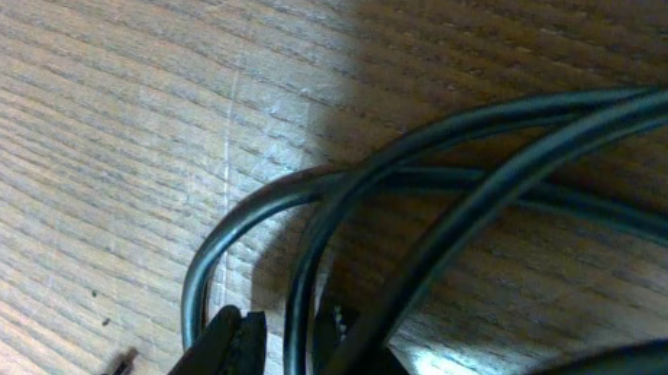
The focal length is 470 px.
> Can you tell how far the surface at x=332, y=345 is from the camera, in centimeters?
8.6
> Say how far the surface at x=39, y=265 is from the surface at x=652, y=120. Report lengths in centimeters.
13.2
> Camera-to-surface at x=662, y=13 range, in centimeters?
6.6
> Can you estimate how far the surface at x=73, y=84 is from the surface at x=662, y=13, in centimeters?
10.3
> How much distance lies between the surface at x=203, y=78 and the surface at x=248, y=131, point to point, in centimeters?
1.3
